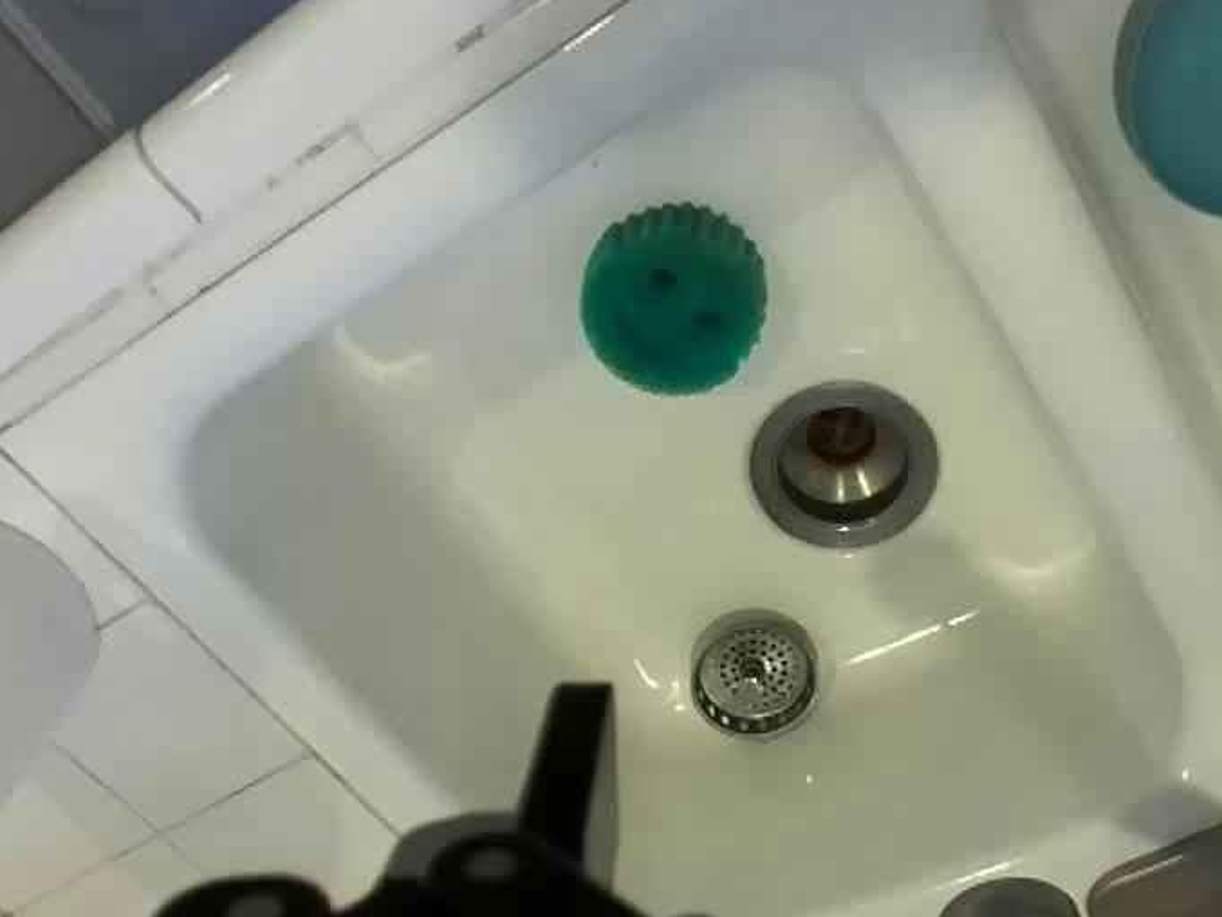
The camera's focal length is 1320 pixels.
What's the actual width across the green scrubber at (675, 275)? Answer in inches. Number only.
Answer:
3.9
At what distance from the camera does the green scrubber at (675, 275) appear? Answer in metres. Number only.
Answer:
0.694
